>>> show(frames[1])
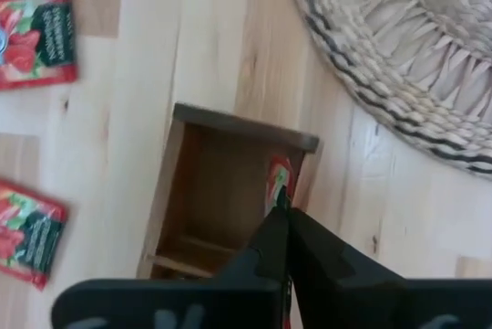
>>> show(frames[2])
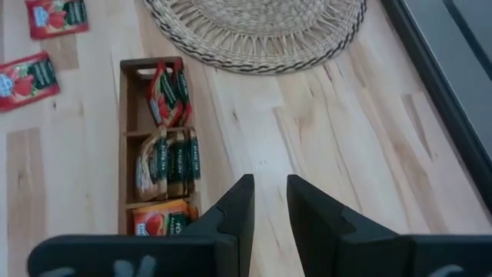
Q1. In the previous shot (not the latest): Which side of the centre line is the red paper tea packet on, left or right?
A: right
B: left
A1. B

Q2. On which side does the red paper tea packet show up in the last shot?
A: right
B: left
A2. B

